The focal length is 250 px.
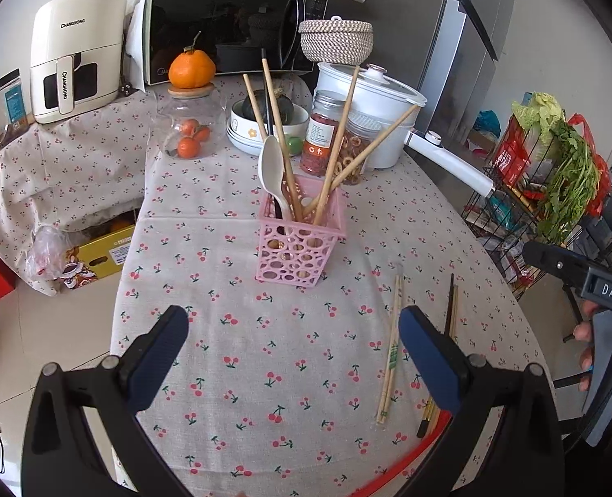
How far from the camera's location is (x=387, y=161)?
471mm

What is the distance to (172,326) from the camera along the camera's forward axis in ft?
0.288

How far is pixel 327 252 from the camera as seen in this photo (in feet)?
0.774

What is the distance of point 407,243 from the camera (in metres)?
0.371

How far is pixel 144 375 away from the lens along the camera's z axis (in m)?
0.063

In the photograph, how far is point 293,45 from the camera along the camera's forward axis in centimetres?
48.0

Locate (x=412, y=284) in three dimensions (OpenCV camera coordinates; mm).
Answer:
(146, 50, 319)

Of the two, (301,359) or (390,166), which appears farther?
(390,166)

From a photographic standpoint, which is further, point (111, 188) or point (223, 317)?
point (111, 188)

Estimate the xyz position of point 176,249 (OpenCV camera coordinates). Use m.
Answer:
(-0.156, 0.002, 0.274)

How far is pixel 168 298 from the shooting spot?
23.5 centimetres

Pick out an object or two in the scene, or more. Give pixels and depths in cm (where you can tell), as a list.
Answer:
- pink perforated holder [300,246]: 23.6 cm
- white spoon [273,168]: 21.7 cm
- squash [284,110]
- orange [190,124]: 35.8 cm

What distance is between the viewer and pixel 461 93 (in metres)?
0.623

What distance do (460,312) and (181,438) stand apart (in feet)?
1.197

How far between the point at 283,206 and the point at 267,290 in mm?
98

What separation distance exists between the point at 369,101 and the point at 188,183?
0.329 metres

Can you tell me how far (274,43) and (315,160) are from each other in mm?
358

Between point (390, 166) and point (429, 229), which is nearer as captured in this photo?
point (429, 229)
